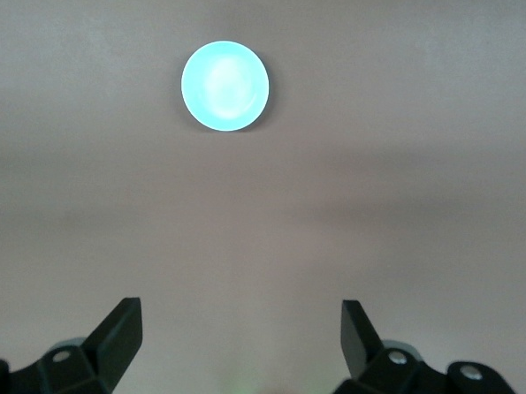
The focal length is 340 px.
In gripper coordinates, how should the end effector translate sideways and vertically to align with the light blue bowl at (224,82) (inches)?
left by 1.9 in, up by 6.6 in
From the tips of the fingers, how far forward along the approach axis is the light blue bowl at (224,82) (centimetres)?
36.4 cm
